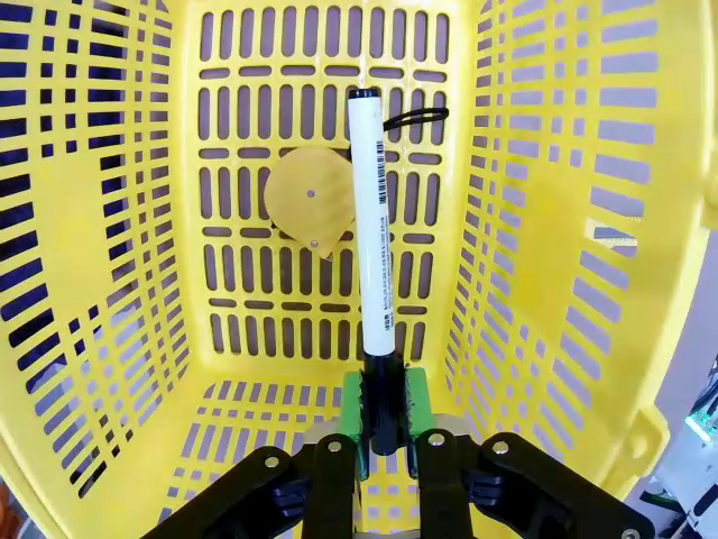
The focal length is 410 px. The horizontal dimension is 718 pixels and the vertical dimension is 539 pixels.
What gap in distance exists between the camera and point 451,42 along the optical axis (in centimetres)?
22.6

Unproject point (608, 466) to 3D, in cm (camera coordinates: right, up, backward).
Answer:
(8.9, -6.8, -11.4)

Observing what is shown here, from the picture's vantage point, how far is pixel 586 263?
135mm

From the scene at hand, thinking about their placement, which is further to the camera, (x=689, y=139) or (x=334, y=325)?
(x=334, y=325)

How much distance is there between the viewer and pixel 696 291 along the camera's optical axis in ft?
0.977

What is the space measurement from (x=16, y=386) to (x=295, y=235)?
17.8 cm

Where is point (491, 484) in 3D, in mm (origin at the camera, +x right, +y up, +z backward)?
(35, -54, -92)

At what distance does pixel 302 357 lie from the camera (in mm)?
304

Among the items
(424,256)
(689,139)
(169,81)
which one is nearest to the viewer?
(689,139)

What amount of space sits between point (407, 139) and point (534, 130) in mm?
97

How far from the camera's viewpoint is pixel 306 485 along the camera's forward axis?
0.306 feet

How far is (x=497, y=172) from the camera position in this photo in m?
0.204

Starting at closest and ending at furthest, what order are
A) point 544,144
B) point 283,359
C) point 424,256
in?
point 544,144 → point 424,256 → point 283,359

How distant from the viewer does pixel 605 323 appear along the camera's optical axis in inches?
4.87

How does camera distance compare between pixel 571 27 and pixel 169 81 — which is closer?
pixel 571 27

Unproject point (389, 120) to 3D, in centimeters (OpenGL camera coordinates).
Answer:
(2.0, 9.5, -24.0)

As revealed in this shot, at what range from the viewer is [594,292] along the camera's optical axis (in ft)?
0.427

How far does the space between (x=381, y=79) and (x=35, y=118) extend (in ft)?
0.639

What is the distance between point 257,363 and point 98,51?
0.241 meters

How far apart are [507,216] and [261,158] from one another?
0.155 metres

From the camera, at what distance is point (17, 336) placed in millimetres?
125

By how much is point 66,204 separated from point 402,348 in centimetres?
24.1

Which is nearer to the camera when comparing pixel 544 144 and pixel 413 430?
pixel 413 430
